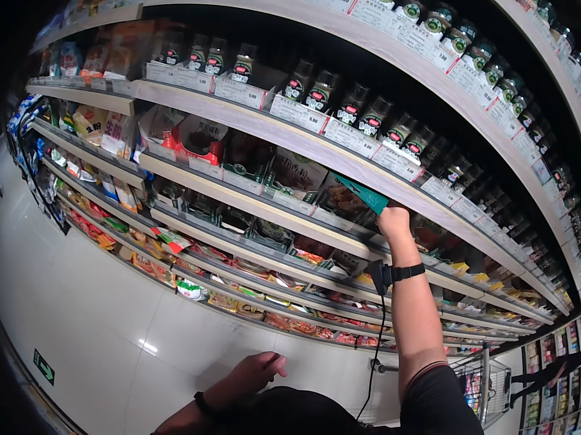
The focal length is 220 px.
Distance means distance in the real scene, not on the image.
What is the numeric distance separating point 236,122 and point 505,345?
328.0cm

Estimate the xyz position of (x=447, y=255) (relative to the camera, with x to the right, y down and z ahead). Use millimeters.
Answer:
(472, 113, 544)

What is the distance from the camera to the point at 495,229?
1.241 feet

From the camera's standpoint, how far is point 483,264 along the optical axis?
56.7 centimetres

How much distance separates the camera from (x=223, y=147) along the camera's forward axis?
46.3 centimetres

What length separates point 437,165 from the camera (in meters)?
0.39

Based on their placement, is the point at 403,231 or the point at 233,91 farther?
the point at 403,231

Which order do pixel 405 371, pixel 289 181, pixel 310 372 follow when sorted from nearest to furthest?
1. pixel 405 371
2. pixel 289 181
3. pixel 310 372

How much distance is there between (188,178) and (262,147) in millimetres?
193

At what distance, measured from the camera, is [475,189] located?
409mm

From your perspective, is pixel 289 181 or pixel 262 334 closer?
pixel 289 181

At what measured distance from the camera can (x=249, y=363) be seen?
34.6 centimetres

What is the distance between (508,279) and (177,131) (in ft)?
4.26

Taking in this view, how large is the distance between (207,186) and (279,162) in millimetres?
174

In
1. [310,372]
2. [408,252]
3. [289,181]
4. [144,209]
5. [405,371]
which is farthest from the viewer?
[310,372]

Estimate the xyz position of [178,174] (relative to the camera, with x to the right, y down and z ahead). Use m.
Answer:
(-0.274, -0.104, 0.487)

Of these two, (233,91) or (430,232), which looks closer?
(233,91)

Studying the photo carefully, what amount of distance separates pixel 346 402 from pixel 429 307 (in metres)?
1.46

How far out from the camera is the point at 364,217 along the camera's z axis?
520 mm

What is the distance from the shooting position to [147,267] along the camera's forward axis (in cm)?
113.5

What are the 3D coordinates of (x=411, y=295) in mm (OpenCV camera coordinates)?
(223, 146, 353)

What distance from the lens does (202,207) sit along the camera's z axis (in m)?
0.66

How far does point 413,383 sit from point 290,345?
3.981 ft
